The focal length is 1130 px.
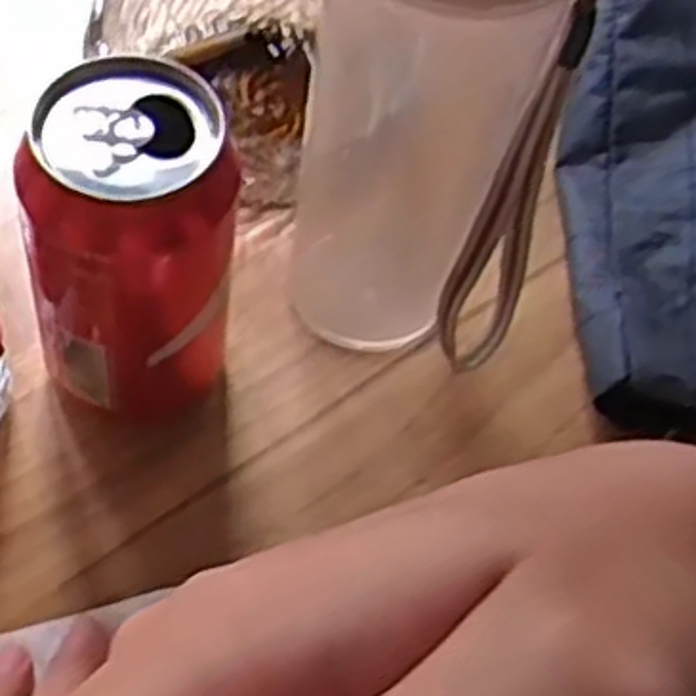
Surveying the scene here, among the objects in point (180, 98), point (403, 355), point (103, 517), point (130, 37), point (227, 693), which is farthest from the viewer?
point (130, 37)

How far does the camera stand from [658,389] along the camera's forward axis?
15.61 inches

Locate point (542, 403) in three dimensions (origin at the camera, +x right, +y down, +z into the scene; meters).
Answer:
(0.068, 0.020, 0.413)

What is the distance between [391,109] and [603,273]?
0.322 feet

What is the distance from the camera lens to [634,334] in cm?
40.7

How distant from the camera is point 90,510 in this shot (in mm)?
369

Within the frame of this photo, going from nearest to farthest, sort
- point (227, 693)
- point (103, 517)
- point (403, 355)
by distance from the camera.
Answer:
1. point (227, 693)
2. point (103, 517)
3. point (403, 355)

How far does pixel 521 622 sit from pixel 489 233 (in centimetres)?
22.0

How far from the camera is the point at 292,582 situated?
0.137m

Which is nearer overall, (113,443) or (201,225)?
(201,225)

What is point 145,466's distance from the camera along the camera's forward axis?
380 millimetres

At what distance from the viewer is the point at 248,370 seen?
1.337 feet

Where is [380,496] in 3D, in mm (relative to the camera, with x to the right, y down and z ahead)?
(10, 51, 386)

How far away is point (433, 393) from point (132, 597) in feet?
0.425

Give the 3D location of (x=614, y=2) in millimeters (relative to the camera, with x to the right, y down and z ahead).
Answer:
(107, -140, 488)

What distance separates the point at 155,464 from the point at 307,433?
2.14 inches

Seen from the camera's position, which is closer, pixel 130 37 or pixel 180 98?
pixel 180 98

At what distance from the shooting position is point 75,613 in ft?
1.148

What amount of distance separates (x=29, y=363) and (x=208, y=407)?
0.067 metres

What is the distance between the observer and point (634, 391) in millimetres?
397

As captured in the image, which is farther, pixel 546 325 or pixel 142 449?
pixel 546 325

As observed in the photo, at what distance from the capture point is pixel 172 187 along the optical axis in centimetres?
30.4
